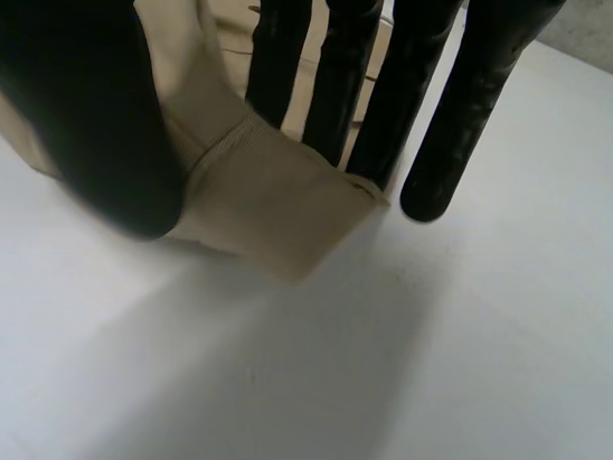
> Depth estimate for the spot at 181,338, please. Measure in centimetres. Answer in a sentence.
From the viewpoint of this photo, the spot at 181,338 is 14.4 centimetres away.
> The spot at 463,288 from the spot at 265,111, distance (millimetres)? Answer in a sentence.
The distance separating the spot at 463,288 and the spot at 265,111 is roughly 115 millimetres.
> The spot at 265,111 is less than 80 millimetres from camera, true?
no
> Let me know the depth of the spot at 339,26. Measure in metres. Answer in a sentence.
The range from the camera to the spot at 339,26 is 0.131 metres.
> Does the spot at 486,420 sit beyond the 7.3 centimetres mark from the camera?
yes
